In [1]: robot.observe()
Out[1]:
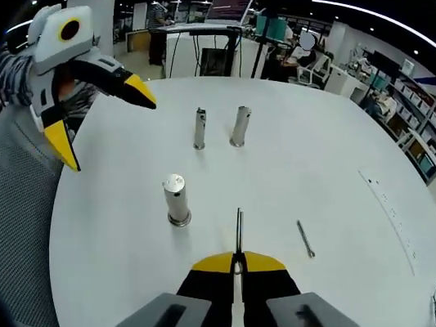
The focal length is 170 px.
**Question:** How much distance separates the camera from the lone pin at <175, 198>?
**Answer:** 14.1 centimetres.

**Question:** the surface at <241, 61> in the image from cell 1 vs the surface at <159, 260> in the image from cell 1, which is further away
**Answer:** The surface at <241, 61> in the image from cell 1.

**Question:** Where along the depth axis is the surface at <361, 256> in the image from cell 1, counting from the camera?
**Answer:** 16.0 centimetres.

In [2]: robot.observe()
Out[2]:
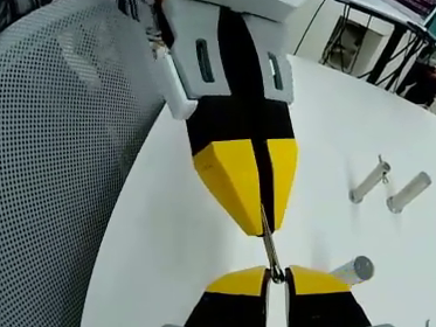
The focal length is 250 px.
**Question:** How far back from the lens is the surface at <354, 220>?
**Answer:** 23.4 centimetres.

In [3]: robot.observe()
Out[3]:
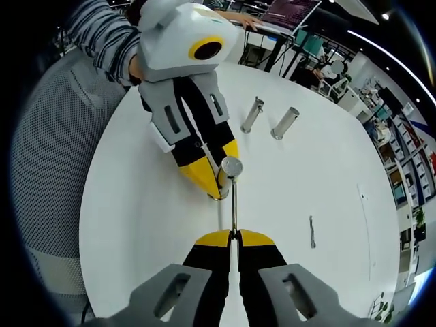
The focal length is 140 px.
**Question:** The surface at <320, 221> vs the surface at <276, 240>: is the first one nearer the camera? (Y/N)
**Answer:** N.

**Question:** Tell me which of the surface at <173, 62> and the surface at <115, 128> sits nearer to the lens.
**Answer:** The surface at <173, 62>.

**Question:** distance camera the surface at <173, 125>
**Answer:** 11.3 centimetres.

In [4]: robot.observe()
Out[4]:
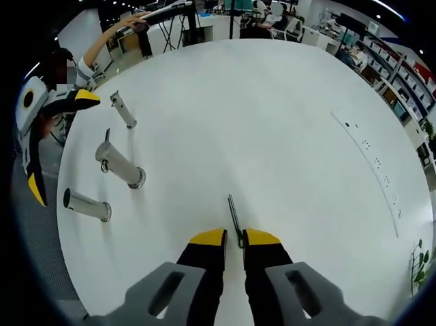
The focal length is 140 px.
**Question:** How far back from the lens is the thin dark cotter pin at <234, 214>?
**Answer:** 13.0 centimetres.

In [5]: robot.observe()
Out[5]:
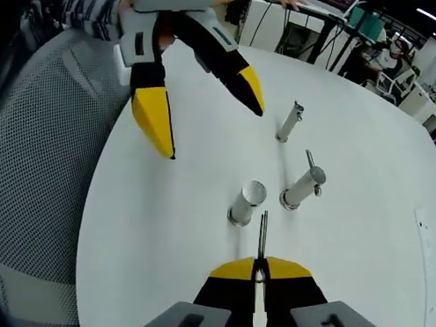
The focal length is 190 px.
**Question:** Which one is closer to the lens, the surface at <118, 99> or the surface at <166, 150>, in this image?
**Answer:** The surface at <166, 150>.

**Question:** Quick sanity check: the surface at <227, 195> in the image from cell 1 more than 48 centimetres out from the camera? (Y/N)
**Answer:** N.

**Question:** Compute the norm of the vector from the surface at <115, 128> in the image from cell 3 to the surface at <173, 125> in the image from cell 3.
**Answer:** 15.4 centimetres.

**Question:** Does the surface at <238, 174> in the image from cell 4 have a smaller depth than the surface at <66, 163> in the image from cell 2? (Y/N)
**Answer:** Y.

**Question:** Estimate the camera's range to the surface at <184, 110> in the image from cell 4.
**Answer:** 19.0 centimetres.

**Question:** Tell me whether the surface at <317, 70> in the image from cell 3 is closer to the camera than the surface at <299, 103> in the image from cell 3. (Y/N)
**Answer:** N.

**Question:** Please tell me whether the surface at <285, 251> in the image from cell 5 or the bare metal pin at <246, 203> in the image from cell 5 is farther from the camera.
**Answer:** The surface at <285, 251> in the image from cell 5.

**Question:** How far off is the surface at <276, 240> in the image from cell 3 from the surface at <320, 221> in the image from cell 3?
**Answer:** 9.6 centimetres.

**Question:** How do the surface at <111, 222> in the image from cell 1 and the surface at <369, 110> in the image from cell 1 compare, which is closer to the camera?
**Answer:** The surface at <111, 222> in the image from cell 1.

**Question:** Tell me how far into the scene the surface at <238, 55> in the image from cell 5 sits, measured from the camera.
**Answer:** 15.8 centimetres.

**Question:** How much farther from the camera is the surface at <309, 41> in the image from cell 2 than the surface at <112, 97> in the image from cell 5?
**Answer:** 142.4 centimetres.

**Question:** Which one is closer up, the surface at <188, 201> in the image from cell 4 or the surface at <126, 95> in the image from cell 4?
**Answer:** The surface at <188, 201> in the image from cell 4.

